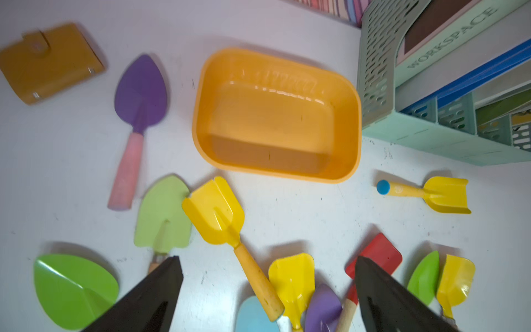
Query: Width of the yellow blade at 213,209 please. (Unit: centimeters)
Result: Roughly 6.9 centimetres.
